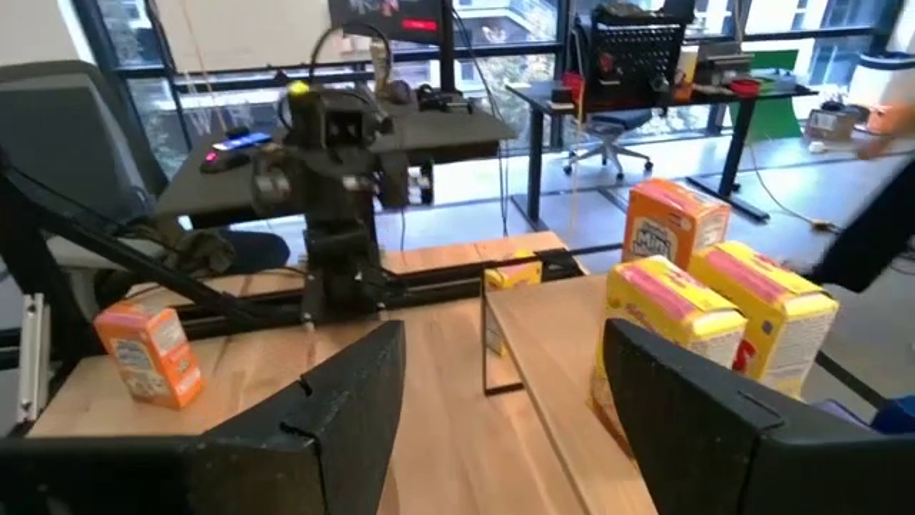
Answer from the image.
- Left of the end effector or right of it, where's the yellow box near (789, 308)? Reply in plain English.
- To bring the tool in line with the yellow box near (789, 308), nudge it right.
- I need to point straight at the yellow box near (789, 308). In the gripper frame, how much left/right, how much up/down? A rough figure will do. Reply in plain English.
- In the end effector's frame, pointing the fingers straight at the yellow box near (789, 308) calls for a shift of 0.17 m to the right and 0.06 m down.
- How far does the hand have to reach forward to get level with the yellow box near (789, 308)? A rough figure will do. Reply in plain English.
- In the pointing direction, the distance still to close between the jaws and the yellow box near (789, 308) is 0.13 m.
